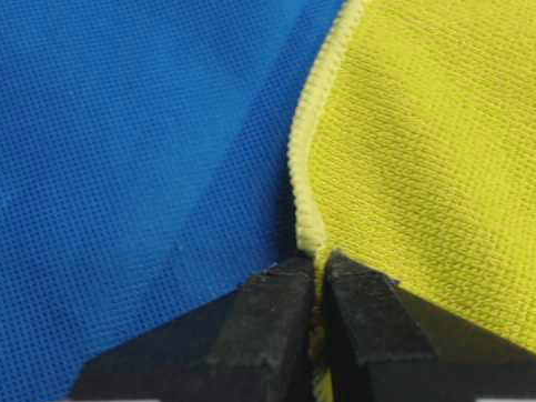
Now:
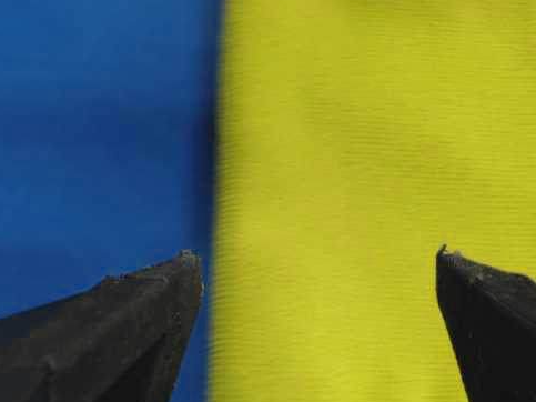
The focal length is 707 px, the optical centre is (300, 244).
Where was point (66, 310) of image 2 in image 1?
on the gripper
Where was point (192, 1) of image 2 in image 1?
out of view
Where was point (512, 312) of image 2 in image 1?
on the gripper
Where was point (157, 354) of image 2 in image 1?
on the gripper
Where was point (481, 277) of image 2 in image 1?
on the gripper
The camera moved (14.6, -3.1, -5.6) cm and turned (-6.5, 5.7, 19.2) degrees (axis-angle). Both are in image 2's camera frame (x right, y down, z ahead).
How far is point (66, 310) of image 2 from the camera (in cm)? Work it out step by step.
Match in image 1: it moves with the camera, so can't triangulate
Depth ~ 10.4 cm
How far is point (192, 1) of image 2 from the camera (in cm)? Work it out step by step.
Match in image 1: out of view, so can't triangulate
Depth ~ 25.9 cm
